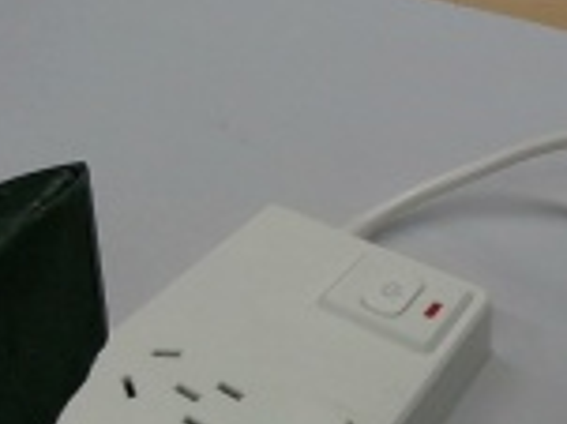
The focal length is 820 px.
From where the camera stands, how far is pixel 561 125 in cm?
34.9

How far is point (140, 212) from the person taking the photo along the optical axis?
1.065ft

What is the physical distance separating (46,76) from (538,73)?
243 millimetres

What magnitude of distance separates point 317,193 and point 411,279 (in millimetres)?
90

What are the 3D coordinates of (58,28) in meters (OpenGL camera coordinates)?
(-0.123, 0.102, -0.466)

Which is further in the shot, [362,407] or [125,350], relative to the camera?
[125,350]

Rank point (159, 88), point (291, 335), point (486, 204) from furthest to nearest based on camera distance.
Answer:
1. point (159, 88)
2. point (486, 204)
3. point (291, 335)

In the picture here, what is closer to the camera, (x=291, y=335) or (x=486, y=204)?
(x=291, y=335)

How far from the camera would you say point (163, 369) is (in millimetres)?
227

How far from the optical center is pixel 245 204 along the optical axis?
32.2 cm

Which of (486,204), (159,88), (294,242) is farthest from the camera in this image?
(159,88)

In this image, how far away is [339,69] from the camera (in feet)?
1.33

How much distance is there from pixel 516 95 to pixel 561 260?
0.12 metres

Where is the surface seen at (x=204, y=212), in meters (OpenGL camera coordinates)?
(-0.029, 0.001, -0.321)

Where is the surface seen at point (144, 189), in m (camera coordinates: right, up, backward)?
(-0.053, 0.010, -0.335)

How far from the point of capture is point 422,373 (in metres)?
0.22

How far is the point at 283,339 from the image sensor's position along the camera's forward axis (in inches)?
9.11

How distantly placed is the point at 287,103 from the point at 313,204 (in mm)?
81

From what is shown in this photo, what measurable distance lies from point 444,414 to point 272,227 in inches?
3.21

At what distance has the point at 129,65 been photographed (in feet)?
1.39

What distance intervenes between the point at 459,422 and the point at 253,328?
6.4 cm

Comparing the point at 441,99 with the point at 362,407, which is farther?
the point at 441,99

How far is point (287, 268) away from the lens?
255 mm
